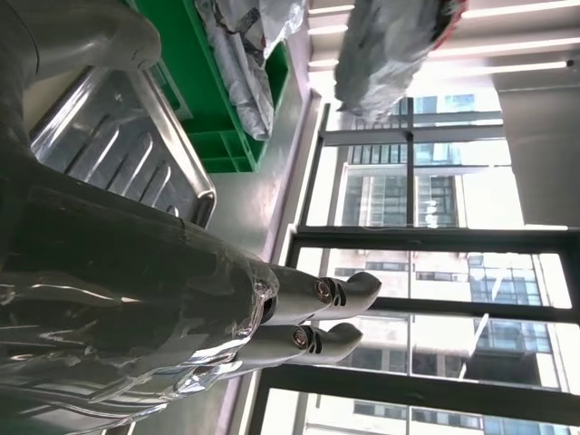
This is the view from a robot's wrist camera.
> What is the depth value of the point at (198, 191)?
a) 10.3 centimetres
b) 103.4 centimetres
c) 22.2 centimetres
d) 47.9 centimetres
d
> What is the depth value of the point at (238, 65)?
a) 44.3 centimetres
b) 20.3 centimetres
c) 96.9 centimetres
a
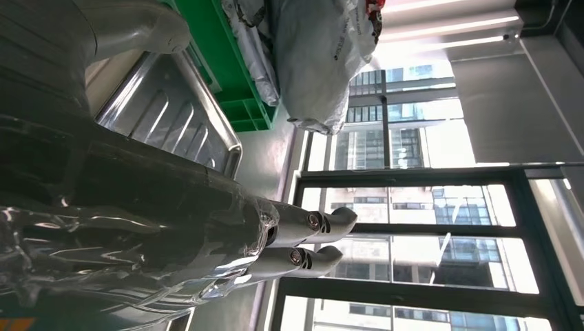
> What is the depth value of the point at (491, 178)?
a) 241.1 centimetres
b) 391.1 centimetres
a
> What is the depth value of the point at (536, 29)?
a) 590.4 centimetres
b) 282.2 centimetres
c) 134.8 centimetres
b
